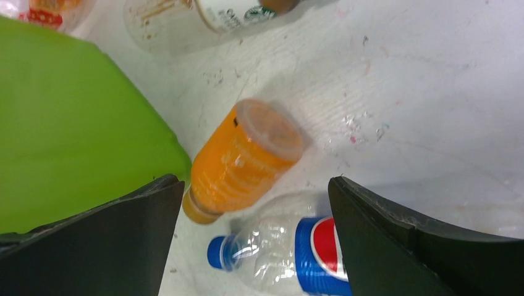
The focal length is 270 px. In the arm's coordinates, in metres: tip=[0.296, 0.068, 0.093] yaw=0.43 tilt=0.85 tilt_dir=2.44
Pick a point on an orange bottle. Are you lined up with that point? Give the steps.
Orange bottle: at (251, 150)
Spot straight below the gripper: (280, 168)
Error right in the image ~ -0.015 m
Error up in the image ~ 0.013 m
Image right, in the arm's axes = (cos(yaw), sin(yaw)) = (cos(0.43), sin(0.43)) = (0.909, 0.417)
Image up, in the arm's axes = (-sin(yaw), cos(yaw)) = (-0.417, 0.909)
Move = error right * image right + error up * image up = -0.015 * (0.909, 0.417) + 0.013 * (-0.417, 0.909) = (-0.019, 0.006) m
New position = tip + move = (0.296, 0.068) + (-0.019, 0.006) = (0.277, 0.074) m
Length of the move = sqrt((-0.019)**2 + 0.006**2) = 0.01992 m
Lined up (within 0.02 m)? 0.01992 < 0.02, so yes
